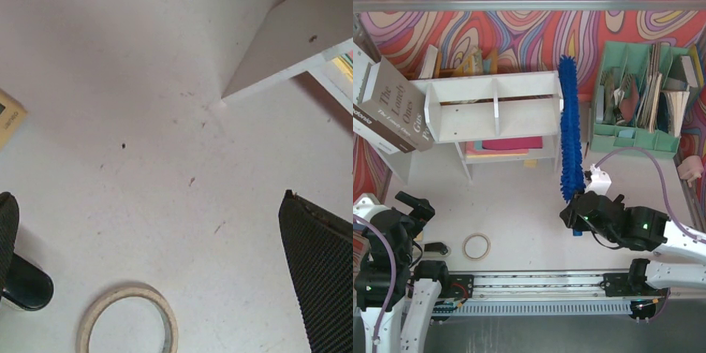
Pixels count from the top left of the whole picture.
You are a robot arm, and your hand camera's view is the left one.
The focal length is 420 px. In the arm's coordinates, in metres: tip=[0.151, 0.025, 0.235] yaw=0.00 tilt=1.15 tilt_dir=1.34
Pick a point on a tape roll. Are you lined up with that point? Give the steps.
Tape roll: pixel (127, 340)
Spot straight below the gripper: (23, 226)
Gap right in the picture ≈ 0.095 m
Gap up in the picture ≈ -0.098 m
Picture right, in the arm's axes = (cos(yaw), sin(yaw)) = (cos(0.00), sin(0.00)) = (1.000, 0.000)
Picture up, in the arm's axes = (-sin(yaw), cos(yaw)) = (0.000, 1.000)
Move = gap right * picture right + gap up * picture up = 0.095 * (1.000, 0.000) + (-0.098) * (0.000, 1.000) = (0.095, -0.098) m
Target = tip + move = (0.151, 0.025) + (0.095, -0.098) = (0.246, -0.073) m
Length of the move = sqrt(0.095^2 + (-0.098)^2) = 0.136 m
Lined up (within 0.02 m)? 0.136 >= 0.02, so no
